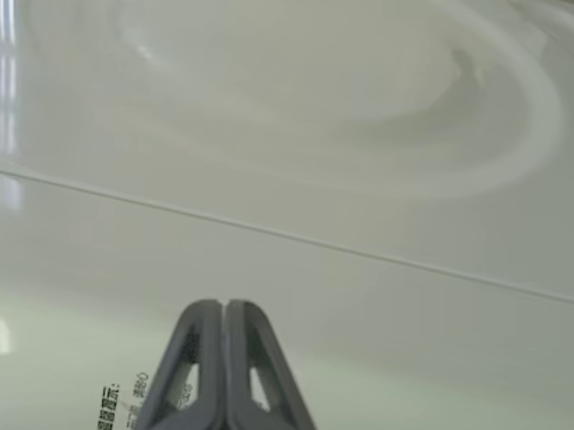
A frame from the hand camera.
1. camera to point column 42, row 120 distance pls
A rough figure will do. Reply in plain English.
Looking through the camera, point column 42, row 120 is about 0.26m away.
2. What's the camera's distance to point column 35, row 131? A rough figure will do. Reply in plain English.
In camera coordinates, point column 35, row 131 has a depth of 0.25m.
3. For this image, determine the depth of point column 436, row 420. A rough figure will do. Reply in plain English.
Point column 436, row 420 appears at a camera distance of 0.20m.
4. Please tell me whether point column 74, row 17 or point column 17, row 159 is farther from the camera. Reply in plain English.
Out of point column 74, row 17 and point column 17, row 159, the one further from the camera is point column 74, row 17.
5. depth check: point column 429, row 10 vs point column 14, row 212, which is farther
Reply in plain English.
Looking at point column 429, row 10 and point column 14, row 212, the one further back is point column 429, row 10.
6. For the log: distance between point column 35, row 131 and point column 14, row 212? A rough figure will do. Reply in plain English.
From point column 35, row 131 to point column 14, row 212 it is 0.05m.
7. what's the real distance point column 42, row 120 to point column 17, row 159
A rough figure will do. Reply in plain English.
From point column 42, row 120 to point column 17, row 159 it is 0.03m.
